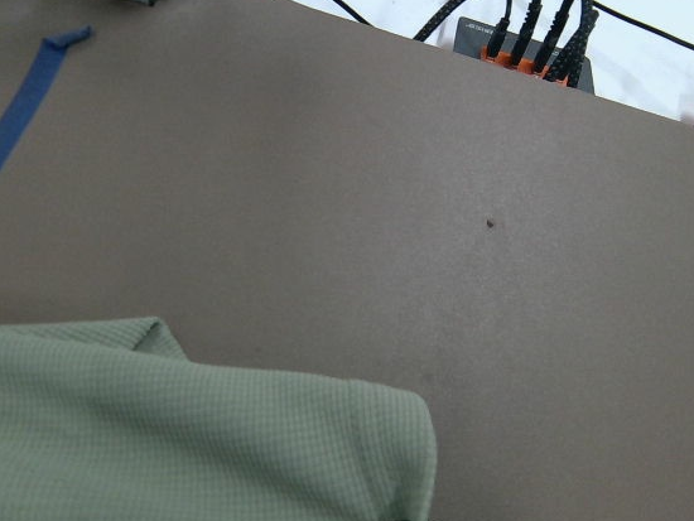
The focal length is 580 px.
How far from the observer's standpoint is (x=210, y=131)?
229 millimetres

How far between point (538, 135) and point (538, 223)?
4.3cm

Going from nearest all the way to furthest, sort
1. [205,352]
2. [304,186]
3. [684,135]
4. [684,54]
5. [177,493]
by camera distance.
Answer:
[177,493] < [205,352] < [304,186] < [684,135] < [684,54]

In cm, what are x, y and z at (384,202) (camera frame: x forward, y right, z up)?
(22.9, 1.5, 2.3)

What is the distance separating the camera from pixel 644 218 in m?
0.244

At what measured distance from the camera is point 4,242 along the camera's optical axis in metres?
0.204

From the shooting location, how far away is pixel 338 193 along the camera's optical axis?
0.748 feet

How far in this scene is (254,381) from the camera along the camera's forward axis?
175 millimetres

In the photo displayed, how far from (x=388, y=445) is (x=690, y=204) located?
17.9cm

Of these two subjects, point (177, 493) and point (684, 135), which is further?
point (684, 135)

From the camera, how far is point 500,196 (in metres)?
0.238

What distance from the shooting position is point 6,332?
0.189 m

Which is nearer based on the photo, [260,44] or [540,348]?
[540,348]

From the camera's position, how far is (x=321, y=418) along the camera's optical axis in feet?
0.554

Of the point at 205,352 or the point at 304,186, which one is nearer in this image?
the point at 205,352

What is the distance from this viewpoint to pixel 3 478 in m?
0.173

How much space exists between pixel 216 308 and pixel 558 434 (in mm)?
129

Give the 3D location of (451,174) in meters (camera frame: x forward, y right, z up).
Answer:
(0.238, 0.043, 0.035)

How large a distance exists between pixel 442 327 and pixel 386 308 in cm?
2.2

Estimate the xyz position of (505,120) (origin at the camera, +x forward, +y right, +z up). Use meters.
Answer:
(0.251, 0.069, 0.061)

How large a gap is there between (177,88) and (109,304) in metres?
0.091

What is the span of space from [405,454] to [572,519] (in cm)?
7.7

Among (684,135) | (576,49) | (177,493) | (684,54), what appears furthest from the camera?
(684,54)
